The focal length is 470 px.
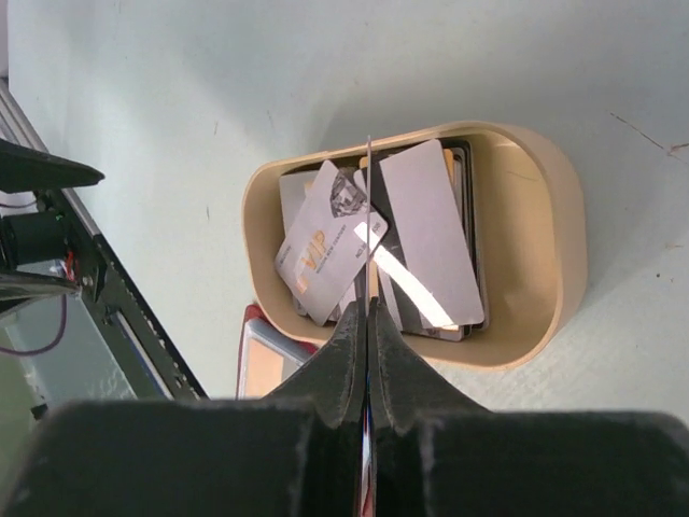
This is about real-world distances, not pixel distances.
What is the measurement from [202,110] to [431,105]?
21.0cm

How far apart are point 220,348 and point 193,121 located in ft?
0.641

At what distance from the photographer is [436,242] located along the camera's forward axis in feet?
0.704

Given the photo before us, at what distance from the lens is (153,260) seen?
47.9cm

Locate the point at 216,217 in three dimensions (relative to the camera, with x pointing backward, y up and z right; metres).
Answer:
(-0.383, 0.034, -0.103)

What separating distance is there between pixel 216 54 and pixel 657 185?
30.0cm

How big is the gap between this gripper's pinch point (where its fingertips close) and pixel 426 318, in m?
0.083

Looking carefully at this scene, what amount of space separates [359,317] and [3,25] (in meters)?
0.816

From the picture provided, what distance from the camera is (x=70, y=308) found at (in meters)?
0.684

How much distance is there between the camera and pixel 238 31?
1.058 feet

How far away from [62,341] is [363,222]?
2.265 feet

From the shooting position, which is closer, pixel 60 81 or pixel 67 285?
pixel 67 285

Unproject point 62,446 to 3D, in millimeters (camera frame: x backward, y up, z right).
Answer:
(-33, -13, -19)

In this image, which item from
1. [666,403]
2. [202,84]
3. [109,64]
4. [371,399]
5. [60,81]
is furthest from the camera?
[60,81]

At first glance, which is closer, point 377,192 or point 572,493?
point 572,493

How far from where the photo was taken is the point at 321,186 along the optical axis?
0.256 m

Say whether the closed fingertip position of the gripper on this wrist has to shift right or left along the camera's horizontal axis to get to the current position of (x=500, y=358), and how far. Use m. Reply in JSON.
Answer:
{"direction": "right", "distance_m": 0.057}

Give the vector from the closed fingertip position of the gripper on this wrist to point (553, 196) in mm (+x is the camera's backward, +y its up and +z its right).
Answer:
(-8, 39, 66)

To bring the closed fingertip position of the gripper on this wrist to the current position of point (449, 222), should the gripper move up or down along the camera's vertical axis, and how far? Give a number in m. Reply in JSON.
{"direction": "up", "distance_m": 0.033}

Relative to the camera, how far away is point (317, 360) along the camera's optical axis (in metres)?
0.096

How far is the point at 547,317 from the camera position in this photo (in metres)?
0.201

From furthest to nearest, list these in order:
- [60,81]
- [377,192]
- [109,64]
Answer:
[60,81], [109,64], [377,192]

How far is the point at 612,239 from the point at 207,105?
0.302m

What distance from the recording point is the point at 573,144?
7.46 inches

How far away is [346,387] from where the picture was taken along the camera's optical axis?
82 millimetres

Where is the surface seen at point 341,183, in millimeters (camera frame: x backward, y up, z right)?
(-245, 39, -1)

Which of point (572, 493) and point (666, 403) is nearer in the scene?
point (572, 493)
